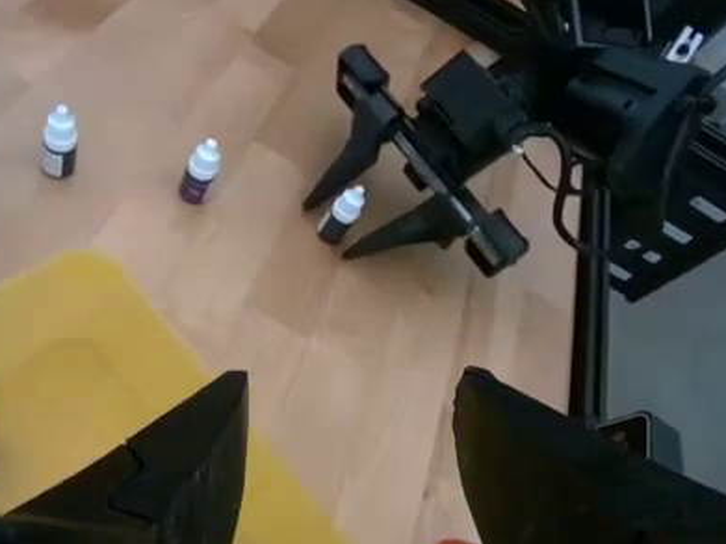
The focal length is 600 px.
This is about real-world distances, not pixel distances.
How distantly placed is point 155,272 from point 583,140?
0.885 ft

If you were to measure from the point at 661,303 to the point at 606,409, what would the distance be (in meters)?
1.851

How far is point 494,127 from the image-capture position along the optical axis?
0.358 m

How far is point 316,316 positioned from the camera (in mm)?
379

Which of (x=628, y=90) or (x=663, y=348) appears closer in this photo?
(x=628, y=90)

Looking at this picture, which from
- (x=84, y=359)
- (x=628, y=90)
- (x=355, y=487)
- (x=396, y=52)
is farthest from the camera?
(x=396, y=52)

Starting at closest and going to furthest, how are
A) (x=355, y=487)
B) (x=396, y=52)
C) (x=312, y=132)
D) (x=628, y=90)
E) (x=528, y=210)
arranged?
1. (x=355, y=487)
2. (x=628, y=90)
3. (x=312, y=132)
4. (x=528, y=210)
5. (x=396, y=52)

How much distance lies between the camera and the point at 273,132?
0.453 meters

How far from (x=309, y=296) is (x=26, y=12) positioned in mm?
287

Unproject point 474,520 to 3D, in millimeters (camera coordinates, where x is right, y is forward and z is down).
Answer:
(14, 80, 32)

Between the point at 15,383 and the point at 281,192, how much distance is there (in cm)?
21.8

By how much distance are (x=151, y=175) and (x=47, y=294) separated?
0.120m

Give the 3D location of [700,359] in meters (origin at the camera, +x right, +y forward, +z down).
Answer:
(1.056, 2.053, 0.280)

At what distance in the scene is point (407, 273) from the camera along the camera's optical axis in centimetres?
43.8

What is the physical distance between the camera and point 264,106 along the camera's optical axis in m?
0.464

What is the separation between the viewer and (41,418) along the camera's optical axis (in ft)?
0.878

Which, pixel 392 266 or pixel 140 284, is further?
pixel 392 266

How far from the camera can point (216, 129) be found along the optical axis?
0.426 metres

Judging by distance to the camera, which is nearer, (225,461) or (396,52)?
(225,461)

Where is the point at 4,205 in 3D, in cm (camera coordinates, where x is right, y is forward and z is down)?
(-20.4, 31.7, -3.9)

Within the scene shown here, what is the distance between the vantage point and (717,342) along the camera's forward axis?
2149 mm

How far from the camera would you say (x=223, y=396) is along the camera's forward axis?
0.089 metres

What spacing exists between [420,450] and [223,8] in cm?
39.3
